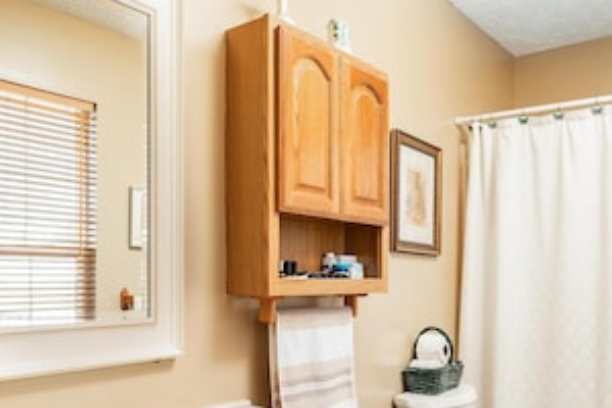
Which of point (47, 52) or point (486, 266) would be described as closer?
point (47, 52)

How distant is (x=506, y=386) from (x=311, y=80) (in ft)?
5.50

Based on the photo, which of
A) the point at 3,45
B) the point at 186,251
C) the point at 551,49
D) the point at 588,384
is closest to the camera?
the point at 3,45

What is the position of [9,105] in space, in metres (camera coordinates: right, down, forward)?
(-0.55, -0.18, 1.14)

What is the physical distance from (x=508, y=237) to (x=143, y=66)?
1.84 metres

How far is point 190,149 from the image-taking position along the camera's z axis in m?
1.51

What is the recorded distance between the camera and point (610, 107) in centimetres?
260

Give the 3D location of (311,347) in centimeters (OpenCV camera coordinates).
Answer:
(1, 41, 169)

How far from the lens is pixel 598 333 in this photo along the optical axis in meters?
2.48

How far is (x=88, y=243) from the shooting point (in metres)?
1.24

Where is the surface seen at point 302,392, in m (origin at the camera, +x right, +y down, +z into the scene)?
(-0.01, 0.53, 1.65)

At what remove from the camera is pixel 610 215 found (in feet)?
8.28

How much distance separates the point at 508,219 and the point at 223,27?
1.61 meters

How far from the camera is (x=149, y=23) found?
1427 millimetres

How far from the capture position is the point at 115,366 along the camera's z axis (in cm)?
127

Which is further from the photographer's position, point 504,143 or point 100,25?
point 504,143

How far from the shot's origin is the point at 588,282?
2529mm

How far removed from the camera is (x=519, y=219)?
8.86 ft

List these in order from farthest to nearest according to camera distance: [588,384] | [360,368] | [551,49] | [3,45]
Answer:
1. [551,49]
2. [588,384]
3. [360,368]
4. [3,45]

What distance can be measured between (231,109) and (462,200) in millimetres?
1564

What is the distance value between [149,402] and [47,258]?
41cm

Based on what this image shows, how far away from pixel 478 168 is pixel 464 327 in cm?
71

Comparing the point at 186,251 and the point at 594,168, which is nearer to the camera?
the point at 186,251
